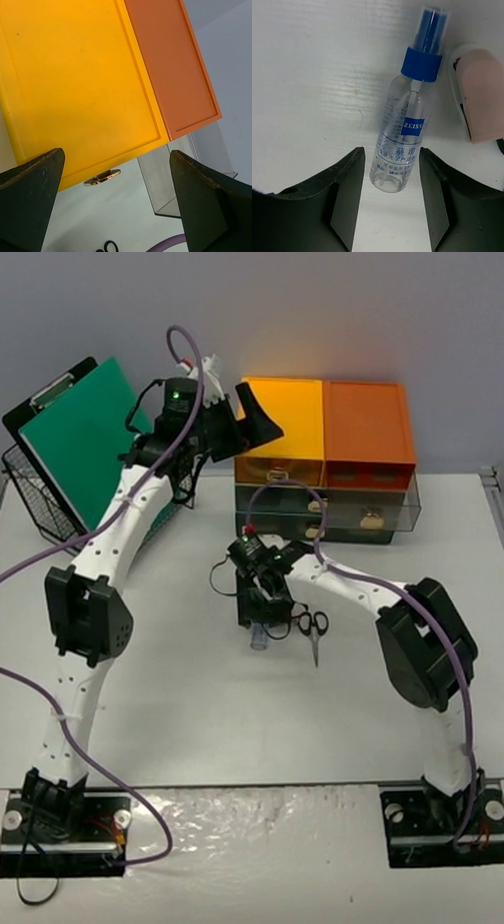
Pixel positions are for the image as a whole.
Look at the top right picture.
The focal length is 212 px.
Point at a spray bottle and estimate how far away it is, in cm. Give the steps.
Location: (403, 129)
Opposite edges: (387, 192), (435, 8)
Apparent span = sqrt((435 - 387)^2 + (192 - 8)^2) = 190 px
Actual span: about 13.2 cm
Depth = focal length * actual span / apparent span = 212 * 13.2 / 190 = 14.7 cm
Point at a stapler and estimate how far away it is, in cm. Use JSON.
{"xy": [483, 102], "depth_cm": 11.8}
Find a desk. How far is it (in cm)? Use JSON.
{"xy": [301, 75], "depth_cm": 15.9}
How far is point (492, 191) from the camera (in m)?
0.07
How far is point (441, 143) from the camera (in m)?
0.17
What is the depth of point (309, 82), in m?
0.16
